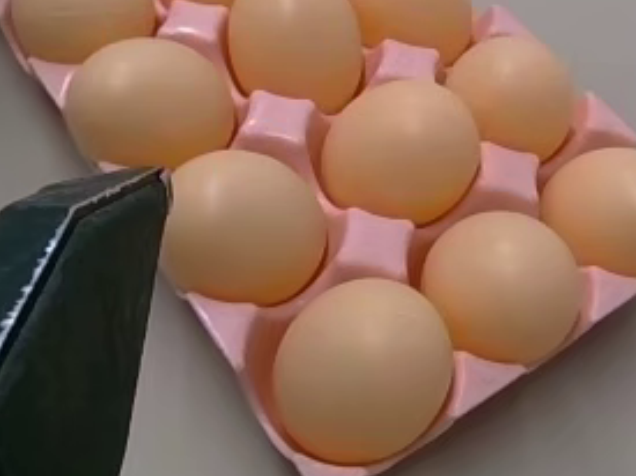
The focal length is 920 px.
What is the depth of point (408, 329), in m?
0.202
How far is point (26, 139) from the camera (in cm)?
28.5
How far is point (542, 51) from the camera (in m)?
0.272
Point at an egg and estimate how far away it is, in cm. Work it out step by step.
Pixel: (364, 361)
Edge pixels: (361, 280), (361, 463)
Size in the image = 463 - 280 = 183 px
Physical size ≈ 4.0 cm
Distance = focal length × physical size / size in the image = 920 × 4.0 / 183 = 20.1 cm
